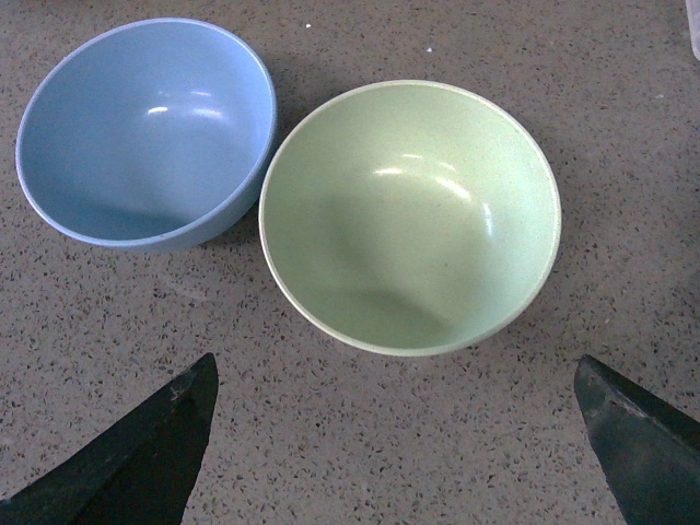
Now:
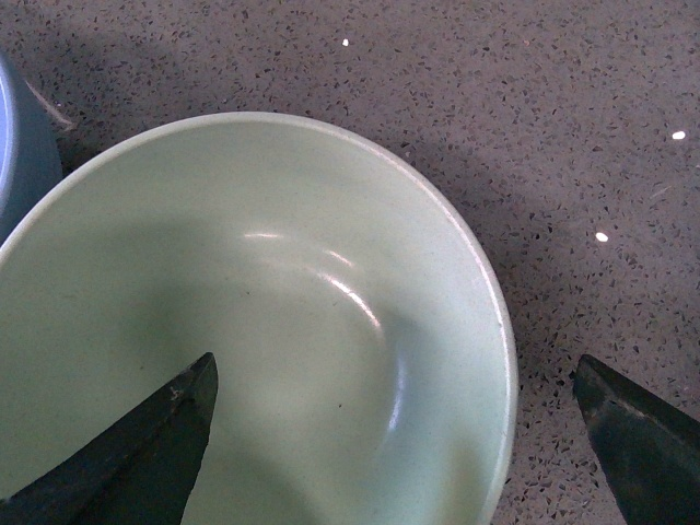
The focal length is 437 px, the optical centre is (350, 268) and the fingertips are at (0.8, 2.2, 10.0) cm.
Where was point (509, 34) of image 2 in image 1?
[539, 38]
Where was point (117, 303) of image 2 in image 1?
[314, 201]
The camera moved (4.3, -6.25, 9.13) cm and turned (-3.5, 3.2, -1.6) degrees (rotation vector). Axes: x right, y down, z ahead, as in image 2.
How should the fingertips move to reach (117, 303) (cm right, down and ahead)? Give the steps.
Match in image 1: (314, 201)
Lens distortion: small
With the camera's turn undone = (314, 201) rotated by (3.5, -3.2, 1.6) degrees = (291, 172)
Disparity in x = 291 − 117 = 174 px
Pixels from centre = 291 − 350 = -59 px
Depth = (focal length × move right − pixels from centre × move ahead) / disparity = (437 × 4.3 − (-59) × 9.13) / 174 = (1879.1 − (-538.67)) / 174 = 2417.77 / 174 = 13.9 cm
Right of the camera = (x − centre x) × depth / focal length = (117 − 350) × 13.9 / 437 = -7.4 cm
Down from the camera = (y − centre y) × depth / focal length = (303 − 268) × 13.9 / 437 = 1.1 cm
Offset = (right, down, depth) − fingertips = (-7.4, 1.1, 13.9) − (0.8, 2.2, 10.0) = (-8.2, -1.1, 3.9) cm
Would the fingertips close on that exact spot? no
